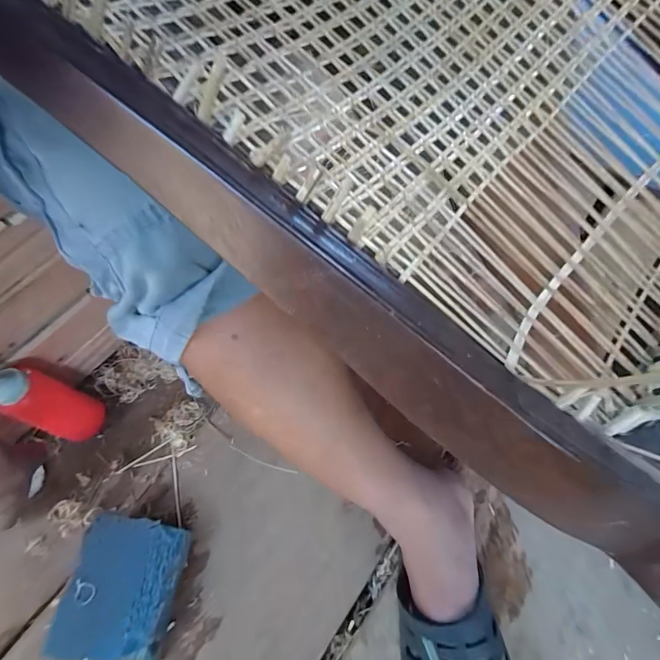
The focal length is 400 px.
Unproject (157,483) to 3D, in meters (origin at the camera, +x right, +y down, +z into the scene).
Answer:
(-0.199, 0.176, 0.465)

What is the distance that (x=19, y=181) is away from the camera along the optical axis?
0.729 ft

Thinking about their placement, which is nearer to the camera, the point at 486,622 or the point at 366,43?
the point at 366,43

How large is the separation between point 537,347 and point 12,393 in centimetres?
47.3

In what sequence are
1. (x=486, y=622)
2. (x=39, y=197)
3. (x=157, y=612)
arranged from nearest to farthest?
(x=39, y=197) → (x=486, y=622) → (x=157, y=612)

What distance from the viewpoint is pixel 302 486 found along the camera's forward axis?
17.98 inches

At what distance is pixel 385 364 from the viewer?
168mm

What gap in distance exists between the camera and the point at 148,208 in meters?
0.203

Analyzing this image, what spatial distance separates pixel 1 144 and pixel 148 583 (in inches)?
14.74

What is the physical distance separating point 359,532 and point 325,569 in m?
0.049

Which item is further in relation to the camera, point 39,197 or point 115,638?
point 115,638

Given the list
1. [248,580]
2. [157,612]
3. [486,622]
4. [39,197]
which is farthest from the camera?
[248,580]

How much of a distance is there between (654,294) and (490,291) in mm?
126

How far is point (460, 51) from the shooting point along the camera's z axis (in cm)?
25.0

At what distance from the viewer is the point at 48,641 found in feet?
1.178

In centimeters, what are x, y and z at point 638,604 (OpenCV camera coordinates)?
(29.7, 26.3, 39.6)

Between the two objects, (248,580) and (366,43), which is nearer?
(366,43)

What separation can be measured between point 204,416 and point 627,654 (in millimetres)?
483

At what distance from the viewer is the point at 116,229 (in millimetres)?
203

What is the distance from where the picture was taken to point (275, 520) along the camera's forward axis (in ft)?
1.458

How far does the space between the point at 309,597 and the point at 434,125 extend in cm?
43.1

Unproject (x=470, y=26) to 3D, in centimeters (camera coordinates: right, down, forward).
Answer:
(9.2, -19.9, 25.5)

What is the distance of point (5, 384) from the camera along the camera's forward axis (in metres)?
0.396
